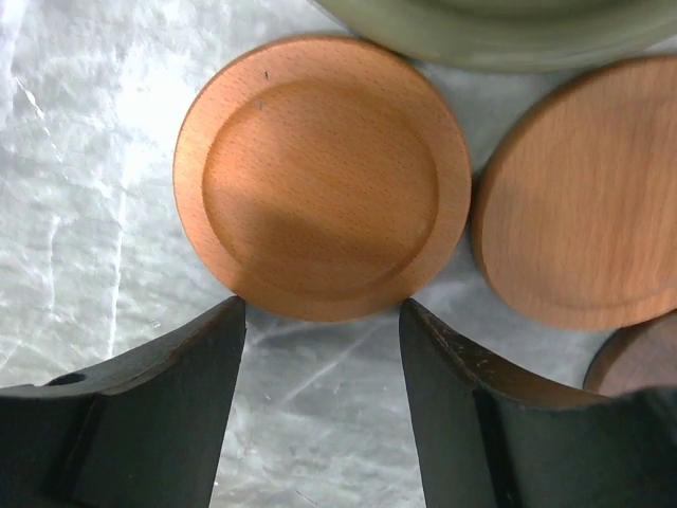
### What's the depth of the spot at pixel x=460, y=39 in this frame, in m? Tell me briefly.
I'd say 0.099 m.

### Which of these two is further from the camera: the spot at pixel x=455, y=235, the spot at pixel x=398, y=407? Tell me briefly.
The spot at pixel x=398, y=407 lies farther out.

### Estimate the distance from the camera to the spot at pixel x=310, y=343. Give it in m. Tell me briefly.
Looks like 0.161 m.

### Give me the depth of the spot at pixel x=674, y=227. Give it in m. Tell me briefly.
It's roughly 0.128 m from the lens.

